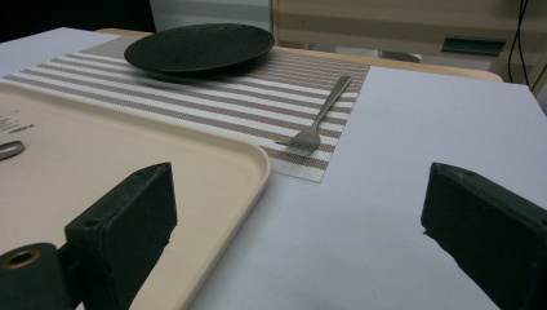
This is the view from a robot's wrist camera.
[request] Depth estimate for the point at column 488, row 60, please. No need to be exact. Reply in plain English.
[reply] That's 117cm.
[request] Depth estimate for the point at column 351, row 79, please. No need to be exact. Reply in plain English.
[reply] That's 35cm.
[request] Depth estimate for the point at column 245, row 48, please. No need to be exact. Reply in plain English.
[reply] That's 40cm.
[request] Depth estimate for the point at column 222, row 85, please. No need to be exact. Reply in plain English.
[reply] That's 34cm.
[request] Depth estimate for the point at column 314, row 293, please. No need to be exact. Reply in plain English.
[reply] That's 14cm.
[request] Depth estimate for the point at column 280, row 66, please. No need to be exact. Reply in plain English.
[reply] That's 38cm.
